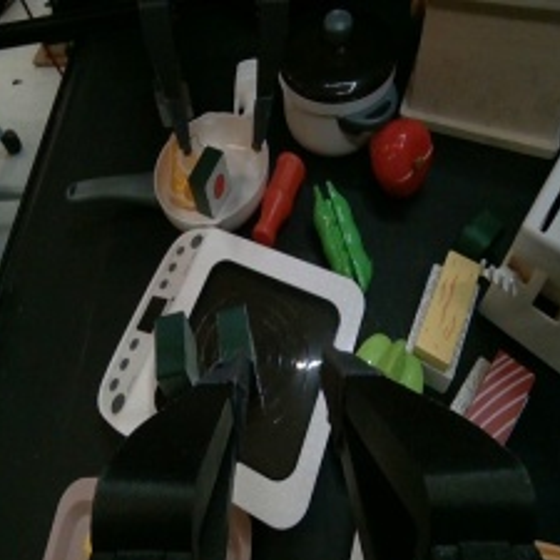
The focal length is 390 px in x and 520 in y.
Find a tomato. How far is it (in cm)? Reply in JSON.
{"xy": [399, 150], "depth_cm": 39.1}
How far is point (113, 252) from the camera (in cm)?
45.6
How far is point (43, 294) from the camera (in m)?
0.446
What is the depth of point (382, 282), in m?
0.386
